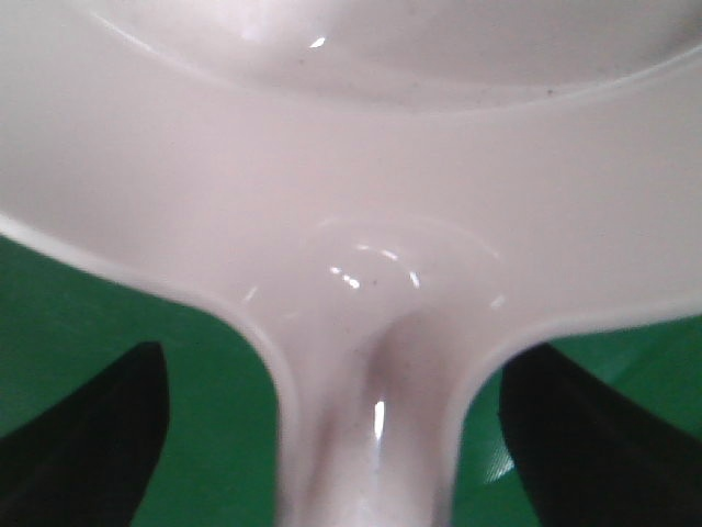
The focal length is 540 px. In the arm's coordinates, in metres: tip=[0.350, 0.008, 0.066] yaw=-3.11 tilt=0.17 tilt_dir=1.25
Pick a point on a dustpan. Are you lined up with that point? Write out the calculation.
Dustpan: pixel (351, 165)
Where the gripper would land: (337, 375)
Error right in the picture ~ 0.001 m
Error up in the picture ~ 0.039 m
Picture right, in the arm's axes = (cos(yaw), sin(yaw)) = (cos(-3.11), sin(-3.11)) = (-1.000, -0.032)
Picture up, in the arm's axes = (-sin(yaw), cos(yaw)) = (0.032, -1.000)
Move = error right * picture right + error up * picture up = 0.001 * (-1.000, -0.032) + 0.039 * (0.032, -1.000) = (0.000, -0.039) m
New position = tip + move = (0.350, 0.008) + (0.000, -0.039) = (0.350, -0.031) m
Length of the move = sqrt(0.000**2 + (-0.039)**2) = 0.039 m
Lined up (within 0.02 m)? 0.039 >= 0.02, so no
